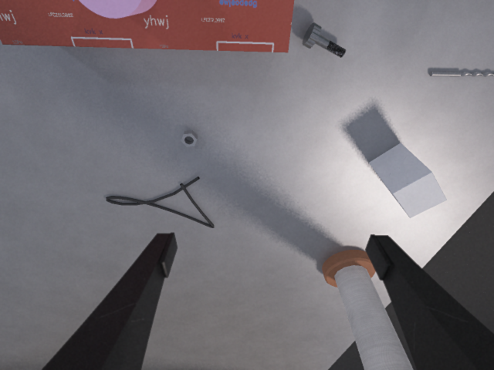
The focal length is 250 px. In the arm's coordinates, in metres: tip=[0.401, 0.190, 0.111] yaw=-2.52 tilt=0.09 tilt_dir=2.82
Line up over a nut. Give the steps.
Nut: pixel (187, 142)
Spot straight below the gripper: (251, 101)
Gap right in the image: about -0.074 m
Gap up in the image: about -0.044 m
Image right, in the arm's axes = (cos(yaw), sin(yaw)) = (cos(-2.52), sin(-2.52)) = (-0.813, -0.582)
Image up, in the arm's axes = (-sin(yaw), cos(yaw)) = (0.582, -0.813)
Move = gap right * image right + gap up * image up = -0.074 * (-0.813, -0.582) + (-0.044) * (0.582, -0.813) = (0.035, 0.079) m
Goal = tip + move = (0.401, 0.190) + (0.035, 0.079) = (0.436, 0.269) m
Length of the move = sqrt(0.035^2 + 0.079^2) = 0.086 m
Lined up before moving (within 0.02 m)? 0.086 >= 0.02, so no
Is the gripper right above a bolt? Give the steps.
Bolt: pixel (321, 41)
Spot straight below the gripper: (251, 101)
Gap right in the image: about 0.061 m
Gap up in the image: about 0.058 m
Image right, in the arm's axes = (cos(yaw), sin(yaw)) = (cos(-2.52), sin(-2.52)) = (-0.813, -0.582)
Image up, in the arm's axes = (-sin(yaw), cos(yaw)) = (0.582, -0.813)
Move = gap right * image right + gap up * image up = 0.061 * (-0.813, -0.582) + 0.058 * (0.582, -0.813) = (-0.016, -0.083) m
Goal = tip + move = (0.401, 0.190) + (-0.016, -0.083) = (0.385, 0.107) m
Length of the move = sqrt((-0.016)^2 + (-0.083)^2) = 0.085 m
Lined up (within 0.02 m)? 0.085 >= 0.02, so no
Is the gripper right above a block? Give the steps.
Block: pixel (408, 180)
Spot straight below the gripper: (251, 101)
Gap right in the image: about 0.165 m
Gap up in the image: about -0.068 m
Image right, in the arm's axes = (cos(yaw), sin(yaw)) = (cos(-2.52), sin(-2.52)) = (-0.813, -0.582)
Image up, in the arm's axes = (-sin(yaw), cos(yaw)) = (0.582, -0.813)
Move = gap right * image right + gap up * image up = 0.165 * (-0.813, -0.582) + (-0.068) * (0.582, -0.813) = (-0.174, -0.041) m
Goal = tip + move = (0.401, 0.190) + (-0.174, -0.041) = (0.227, 0.149) m
Length of the move = sqrt((-0.174)^2 + (-0.041)^2) = 0.179 m
Lined up (within 0.02 m)? 0.179 >= 0.02, so no
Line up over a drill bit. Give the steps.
Drill bit: pixel (458, 73)
Spot straight below the gripper: (251, 101)
Gap right in the image: about 0.210 m
Gap up in the image: about 0.027 m
Image right, in the arm's axes = (cos(yaw), sin(yaw)) = (cos(-2.52), sin(-2.52)) = (-0.813, -0.582)
Image up, in the arm's axes = (-sin(yaw), cos(yaw)) = (0.582, -0.813)
Move = gap right * image right + gap up * image up = 0.210 * (-0.813, -0.582) + 0.027 * (0.582, -0.813) = (-0.155, -0.144) m
Goal = tip + move = (0.401, 0.190) + (-0.155, -0.144) = (0.246, 0.046) m
Length of the move = sqrt((-0.155)^2 + (-0.144)^2) = 0.212 m
Lined up before moving (within 0.02 m)? 0.212 >= 0.02, so no
